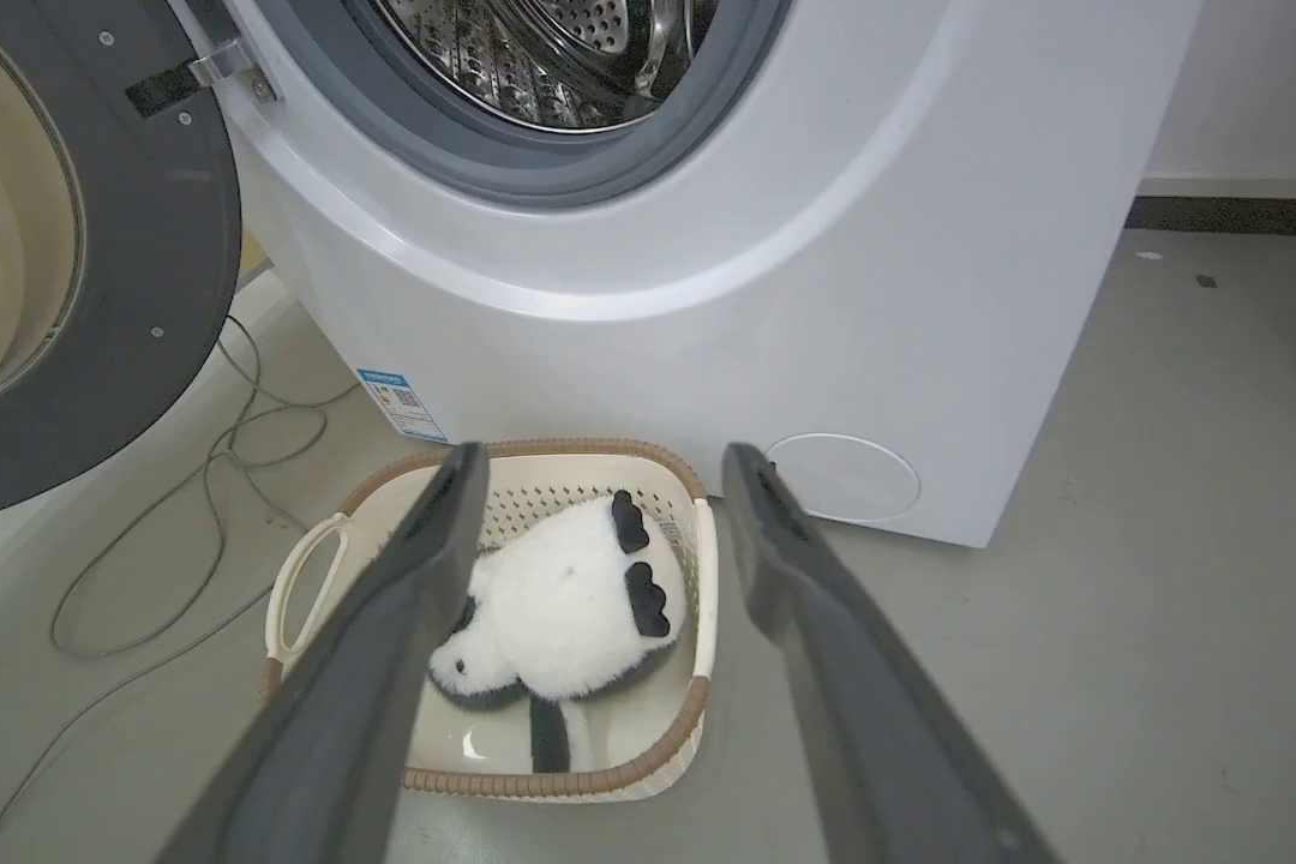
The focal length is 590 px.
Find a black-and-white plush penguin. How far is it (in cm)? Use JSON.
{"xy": [573, 622], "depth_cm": 40.5}
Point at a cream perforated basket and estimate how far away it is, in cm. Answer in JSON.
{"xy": [582, 460], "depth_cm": 46.4}
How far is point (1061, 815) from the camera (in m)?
0.355
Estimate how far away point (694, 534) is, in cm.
39.9
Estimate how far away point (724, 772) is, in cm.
42.1
